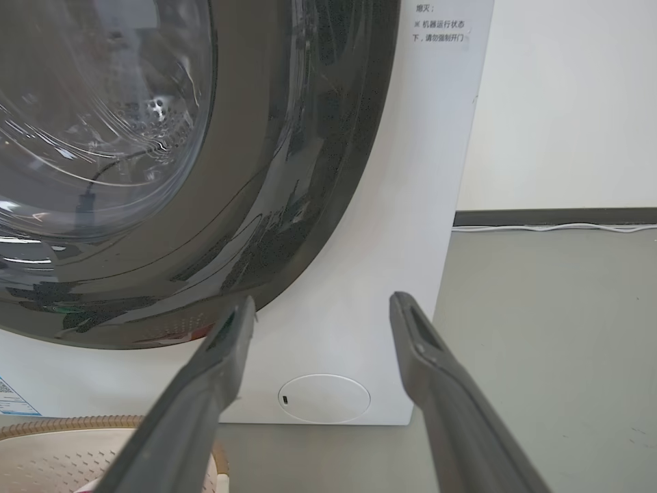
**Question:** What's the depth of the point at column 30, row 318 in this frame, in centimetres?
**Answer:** 27.5 cm.

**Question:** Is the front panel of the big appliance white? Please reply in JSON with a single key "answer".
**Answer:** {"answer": "yes"}

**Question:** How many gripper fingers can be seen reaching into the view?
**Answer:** Two gripper fingers can be seen.

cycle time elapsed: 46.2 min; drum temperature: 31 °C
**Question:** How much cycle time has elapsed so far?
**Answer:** The elapsed cycle time is 46.2 min.

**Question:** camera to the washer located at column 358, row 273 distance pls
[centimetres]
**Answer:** 27.3 cm.

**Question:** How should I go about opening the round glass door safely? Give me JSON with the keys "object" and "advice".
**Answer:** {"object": "round glass door", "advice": "Make sure the machine has stopped, then pull the door gently by its edge and never force it open."}

